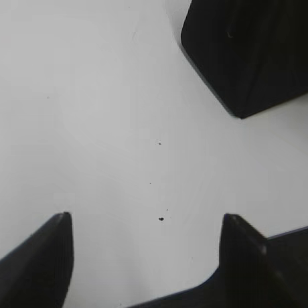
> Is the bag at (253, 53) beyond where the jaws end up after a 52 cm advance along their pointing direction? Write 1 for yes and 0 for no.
0
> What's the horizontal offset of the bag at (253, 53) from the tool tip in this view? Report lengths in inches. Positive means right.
+4.5
